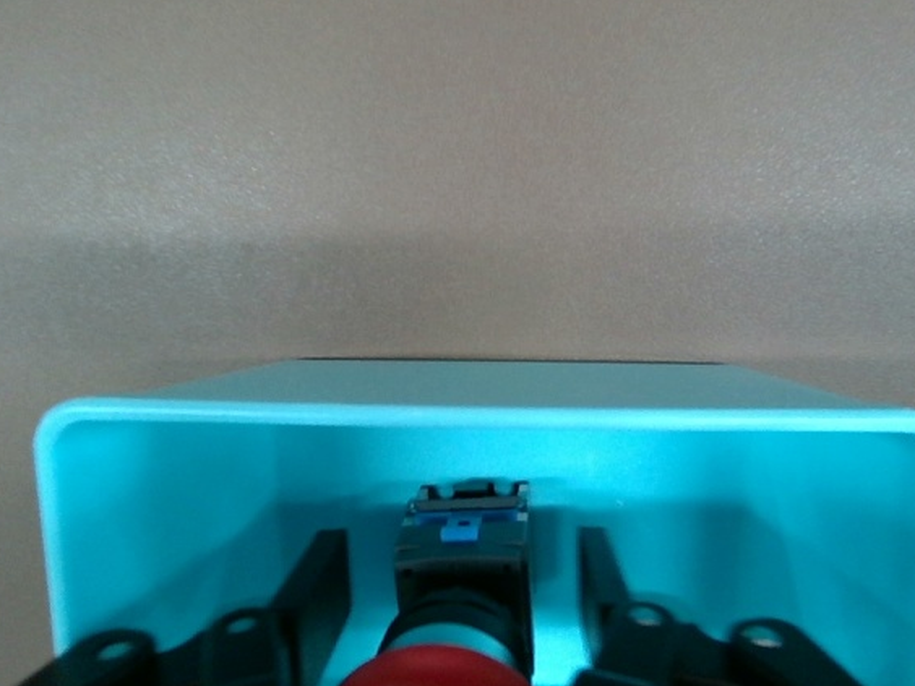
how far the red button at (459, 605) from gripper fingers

around 0.056 m

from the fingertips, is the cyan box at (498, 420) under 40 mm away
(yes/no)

no

